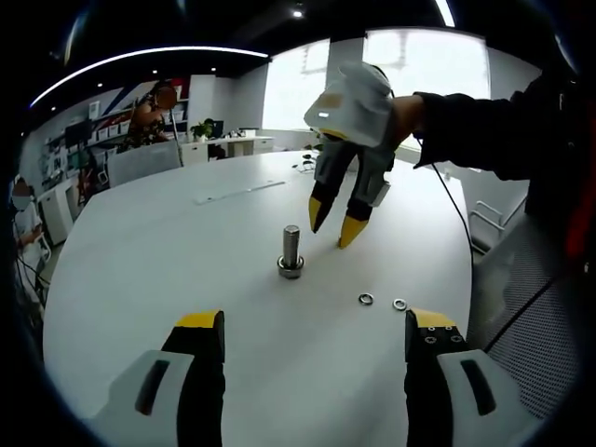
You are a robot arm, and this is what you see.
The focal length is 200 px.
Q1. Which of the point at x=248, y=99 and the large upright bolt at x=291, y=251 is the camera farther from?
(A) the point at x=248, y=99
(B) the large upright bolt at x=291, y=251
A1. A

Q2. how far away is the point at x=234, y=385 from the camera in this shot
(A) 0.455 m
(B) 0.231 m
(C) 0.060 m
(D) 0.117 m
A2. D

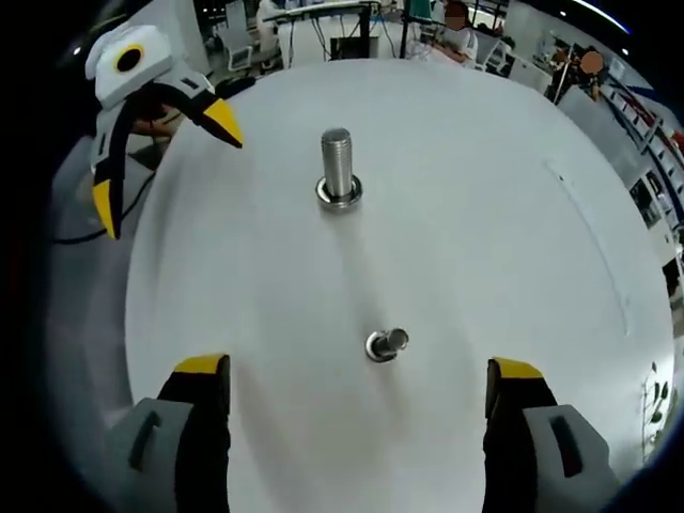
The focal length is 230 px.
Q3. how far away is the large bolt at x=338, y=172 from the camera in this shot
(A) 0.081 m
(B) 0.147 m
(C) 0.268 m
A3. B

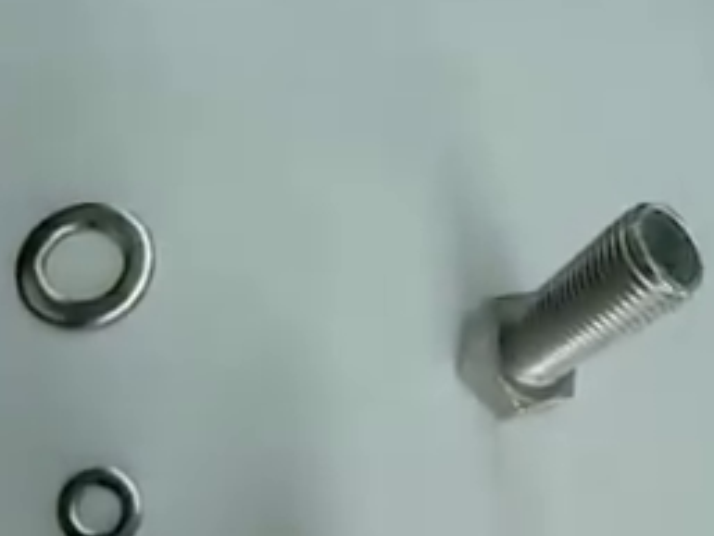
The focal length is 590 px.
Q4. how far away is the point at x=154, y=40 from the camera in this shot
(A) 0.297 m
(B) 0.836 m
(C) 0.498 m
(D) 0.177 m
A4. D

